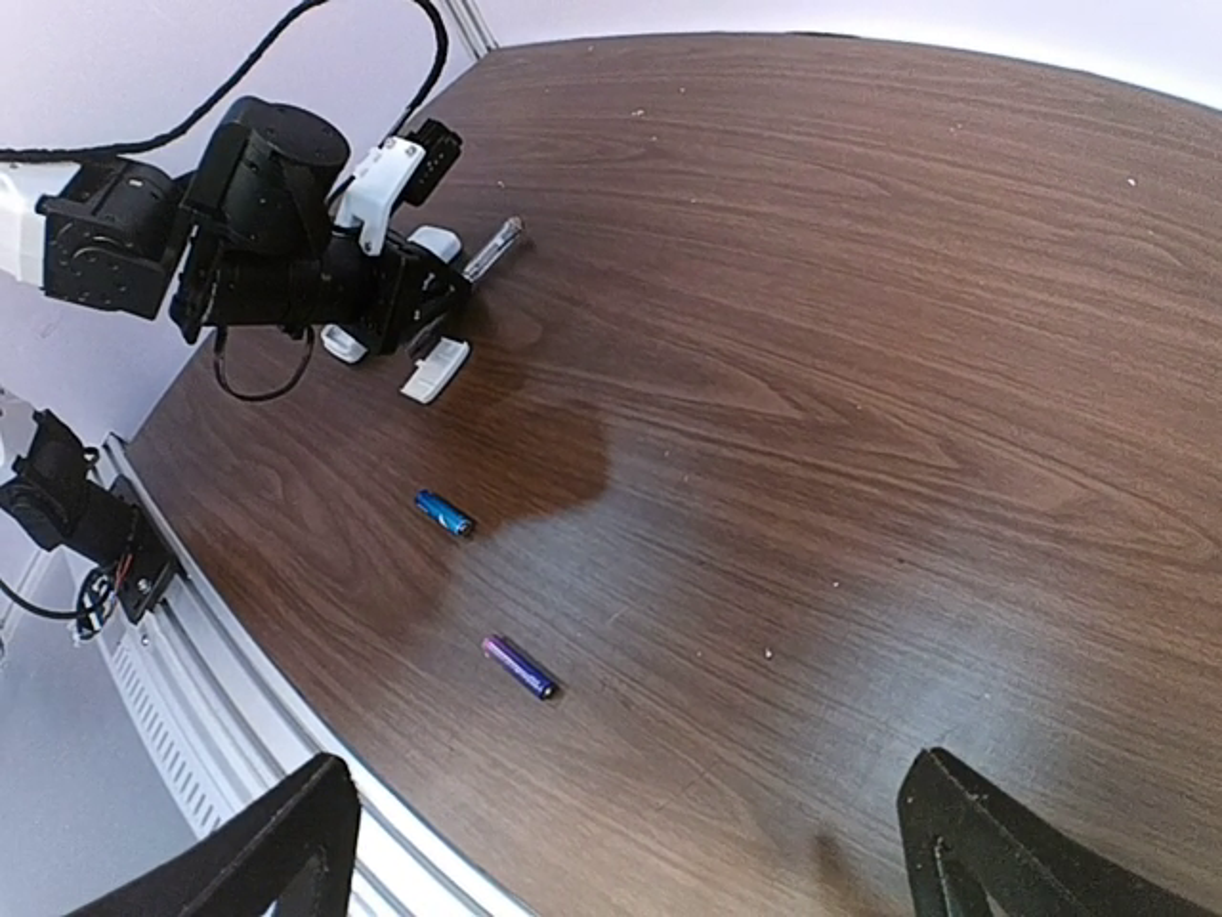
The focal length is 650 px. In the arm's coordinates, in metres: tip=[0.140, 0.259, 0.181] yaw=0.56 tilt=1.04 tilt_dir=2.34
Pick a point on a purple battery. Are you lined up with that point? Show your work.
Purple battery: at (499, 648)
Where the gripper would land if lowered vertically: (778, 813)
Error right in the image ~ -0.124 m
Error up in the image ~ 0.083 m
Image right, in the arm's axes = (cos(yaw), sin(yaw)) = (cos(0.56), sin(0.56)) = (0.847, 0.531)
Image up, in the arm's axes = (-sin(yaw), cos(yaw)) = (-0.531, 0.847)
Move = error right * image right + error up * image up = -0.124 * (0.847, 0.531) + 0.083 * (-0.531, 0.847) = (-0.149, 0.004) m
New position = tip + move = (0.140, 0.259) + (-0.149, 0.004) = (-0.009, 0.263) m
Distance to move = sqrt((-0.149)**2 + 0.004**2) = 0.149 m
Lined up (within 0.02 m)? 0.149 >= 0.02, so no
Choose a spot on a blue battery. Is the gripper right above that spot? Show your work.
Blue battery: at (430, 505)
Where the gripper would land if lowered vertically: (778, 813)
Error right in the image ~ -0.175 m
Error up in the image ~ 0.170 m
Image right, in the arm's axes = (cos(yaw), sin(yaw)) = (cos(0.56), sin(0.56)) = (0.847, 0.531)
Image up, in the arm's axes = (-sin(yaw), cos(yaw)) = (-0.531, 0.847)
Move = error right * image right + error up * image up = -0.175 * (0.847, 0.531) + 0.170 * (-0.531, 0.847) = (-0.238, 0.051) m
New position = tip + move = (0.140, 0.259) + (-0.238, 0.051) = (-0.098, 0.310) m
Distance to move = sqrt((-0.238)**2 + 0.051**2) = 0.243 m
Lined up (within 0.02 m)? 0.243 >= 0.02, so no
